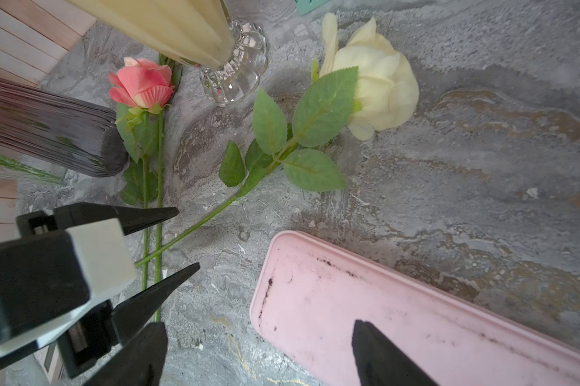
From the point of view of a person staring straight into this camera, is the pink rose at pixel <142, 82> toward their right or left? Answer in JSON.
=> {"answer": "right"}
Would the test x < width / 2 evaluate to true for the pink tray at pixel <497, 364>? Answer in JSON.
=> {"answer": "no"}
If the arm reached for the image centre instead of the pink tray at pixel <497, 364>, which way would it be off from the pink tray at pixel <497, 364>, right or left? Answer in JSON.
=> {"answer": "left"}
